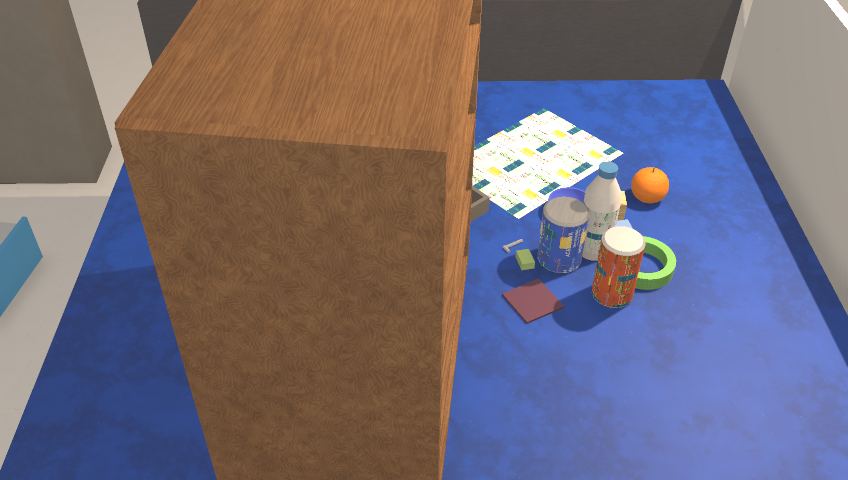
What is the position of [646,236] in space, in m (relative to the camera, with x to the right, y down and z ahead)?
(0.388, -0.006, 1.481)

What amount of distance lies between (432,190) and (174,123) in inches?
8.76

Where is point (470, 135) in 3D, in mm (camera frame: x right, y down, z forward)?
(65, -146, 1188)

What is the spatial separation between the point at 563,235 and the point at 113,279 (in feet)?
2.42

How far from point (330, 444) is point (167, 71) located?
1.500ft

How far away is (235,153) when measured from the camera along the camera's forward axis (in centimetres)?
70.8

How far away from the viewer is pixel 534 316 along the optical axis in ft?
4.38

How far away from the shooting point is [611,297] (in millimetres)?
1335

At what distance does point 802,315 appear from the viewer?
4.409 feet

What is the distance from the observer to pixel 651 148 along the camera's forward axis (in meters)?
1.67

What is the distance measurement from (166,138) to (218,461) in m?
0.48

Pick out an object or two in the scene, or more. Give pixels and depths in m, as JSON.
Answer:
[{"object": "bottle", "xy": [601, 207], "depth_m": 1.358}, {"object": "can", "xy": [563, 234], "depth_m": 1.351}]

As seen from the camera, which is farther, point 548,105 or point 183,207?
point 548,105

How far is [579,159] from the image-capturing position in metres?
1.65

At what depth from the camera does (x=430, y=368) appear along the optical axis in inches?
34.07

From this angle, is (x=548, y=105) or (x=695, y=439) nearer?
(x=695, y=439)

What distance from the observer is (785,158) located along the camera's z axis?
1.61m

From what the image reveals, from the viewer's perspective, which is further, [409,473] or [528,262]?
[528,262]
